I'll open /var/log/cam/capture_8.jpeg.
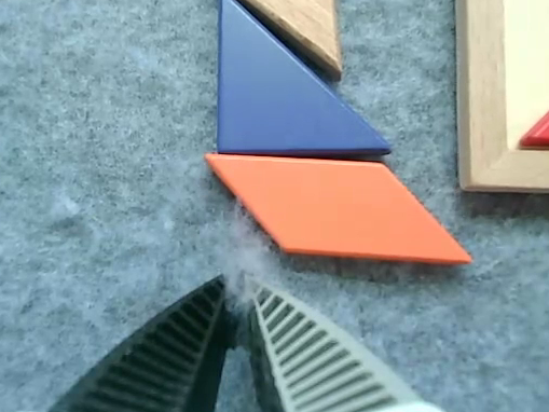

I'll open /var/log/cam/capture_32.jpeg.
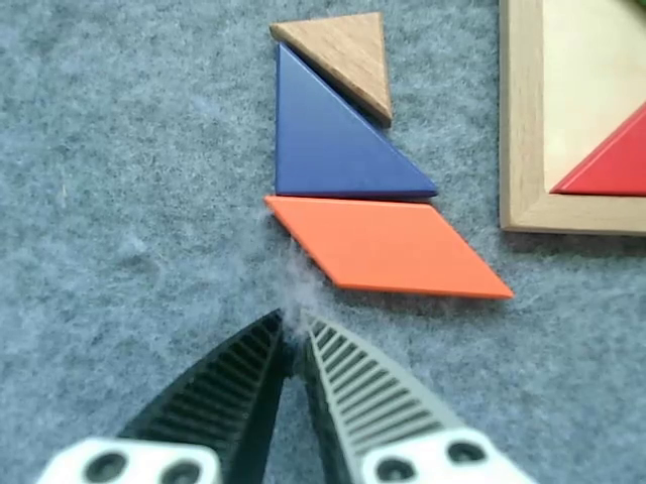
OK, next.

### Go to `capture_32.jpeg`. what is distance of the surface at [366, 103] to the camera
13.2 centimeters

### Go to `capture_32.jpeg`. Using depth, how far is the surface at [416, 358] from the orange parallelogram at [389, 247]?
3.3 centimeters

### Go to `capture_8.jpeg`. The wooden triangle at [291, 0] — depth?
13.3 centimeters

